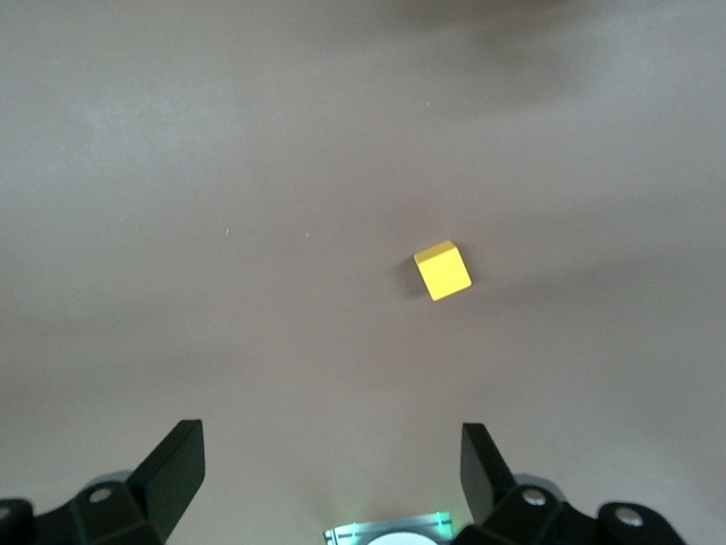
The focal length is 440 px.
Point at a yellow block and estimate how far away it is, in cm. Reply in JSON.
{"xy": [442, 267], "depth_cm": 51.2}
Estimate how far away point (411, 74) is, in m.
0.494
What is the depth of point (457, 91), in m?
0.499
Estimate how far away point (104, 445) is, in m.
0.626
